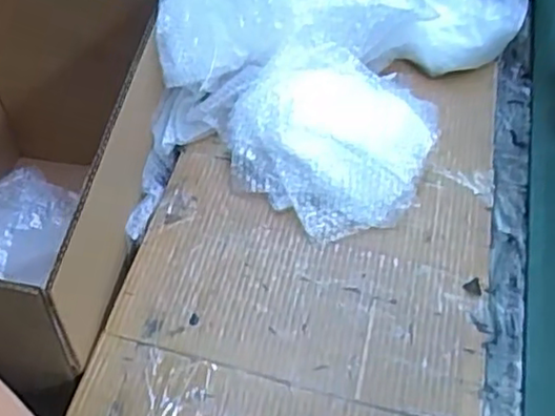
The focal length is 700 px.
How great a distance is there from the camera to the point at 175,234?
2.233ft

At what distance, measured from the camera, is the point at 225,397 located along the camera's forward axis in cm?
58.8

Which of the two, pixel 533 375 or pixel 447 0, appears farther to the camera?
pixel 447 0

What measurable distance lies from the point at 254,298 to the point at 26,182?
396mm

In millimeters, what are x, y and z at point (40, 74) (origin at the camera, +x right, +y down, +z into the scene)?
(-298, -169, 859)

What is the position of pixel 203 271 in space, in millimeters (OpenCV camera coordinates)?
(-70, 59, 656)

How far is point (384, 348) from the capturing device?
0.617 m

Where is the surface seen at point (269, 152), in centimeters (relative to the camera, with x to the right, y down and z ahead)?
(-0.8, -5.5, 69.3)

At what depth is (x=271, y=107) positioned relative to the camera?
0.694m

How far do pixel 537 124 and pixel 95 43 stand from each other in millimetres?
499

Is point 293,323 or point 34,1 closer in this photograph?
point 293,323

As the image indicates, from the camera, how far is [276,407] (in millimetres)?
583

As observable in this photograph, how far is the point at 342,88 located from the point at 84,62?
0.325 metres

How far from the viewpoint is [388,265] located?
662mm

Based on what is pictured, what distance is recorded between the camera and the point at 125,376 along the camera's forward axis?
59.8cm

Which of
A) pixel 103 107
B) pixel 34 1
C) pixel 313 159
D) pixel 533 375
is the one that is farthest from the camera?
pixel 103 107

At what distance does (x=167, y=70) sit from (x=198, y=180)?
116 millimetres

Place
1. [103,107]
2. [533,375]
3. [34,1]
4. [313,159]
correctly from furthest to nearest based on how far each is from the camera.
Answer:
1. [103,107]
2. [34,1]
3. [313,159]
4. [533,375]

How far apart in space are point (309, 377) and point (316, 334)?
40mm

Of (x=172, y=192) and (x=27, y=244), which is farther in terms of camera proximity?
(x=27, y=244)

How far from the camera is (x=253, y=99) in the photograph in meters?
0.700

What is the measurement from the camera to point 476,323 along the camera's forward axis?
633 millimetres

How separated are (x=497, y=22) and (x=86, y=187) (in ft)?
1.563
